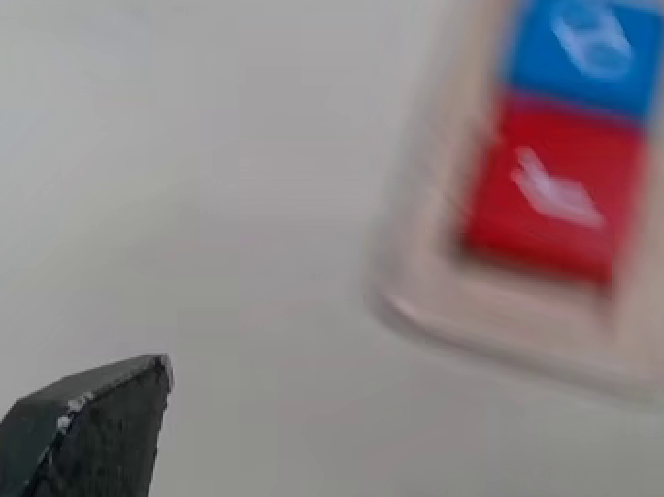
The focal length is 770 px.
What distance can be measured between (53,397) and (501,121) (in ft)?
0.343

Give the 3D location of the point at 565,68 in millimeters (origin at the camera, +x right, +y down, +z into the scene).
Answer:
(47, -36, 156)

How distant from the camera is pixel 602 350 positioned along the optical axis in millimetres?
142

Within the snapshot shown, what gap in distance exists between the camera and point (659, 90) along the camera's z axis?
153 millimetres

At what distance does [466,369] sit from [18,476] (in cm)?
9.4

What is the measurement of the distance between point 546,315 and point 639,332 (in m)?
0.018

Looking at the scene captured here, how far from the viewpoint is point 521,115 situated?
5.97 inches

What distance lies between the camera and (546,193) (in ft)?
0.475

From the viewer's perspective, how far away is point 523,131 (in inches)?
5.91

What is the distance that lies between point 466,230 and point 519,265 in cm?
1.3

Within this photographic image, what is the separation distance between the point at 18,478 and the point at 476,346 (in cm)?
9.6

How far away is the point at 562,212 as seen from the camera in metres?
0.143

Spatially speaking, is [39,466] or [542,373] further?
[542,373]

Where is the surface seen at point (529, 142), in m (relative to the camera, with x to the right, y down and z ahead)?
(0.038, -0.020, 0.149)

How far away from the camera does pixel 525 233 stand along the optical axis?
0.466ft

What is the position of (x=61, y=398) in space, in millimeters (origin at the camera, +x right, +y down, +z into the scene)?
(-27, 15, 75)

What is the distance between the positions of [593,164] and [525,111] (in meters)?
0.017

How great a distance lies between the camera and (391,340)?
0.476 feet

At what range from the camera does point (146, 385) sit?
0.093 meters
